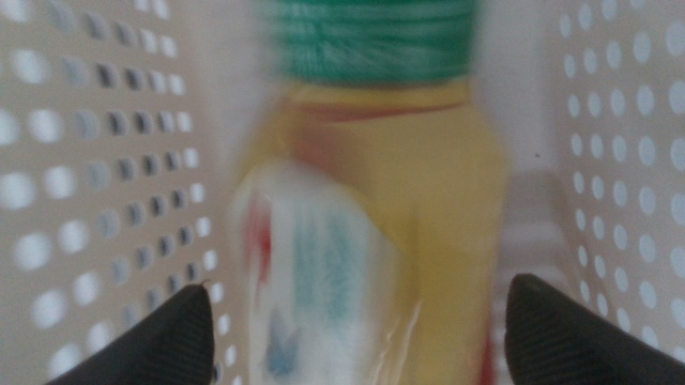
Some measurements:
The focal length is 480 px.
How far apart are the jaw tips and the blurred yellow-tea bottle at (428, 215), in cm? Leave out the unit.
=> 10.7
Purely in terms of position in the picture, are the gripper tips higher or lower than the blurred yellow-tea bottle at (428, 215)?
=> lower
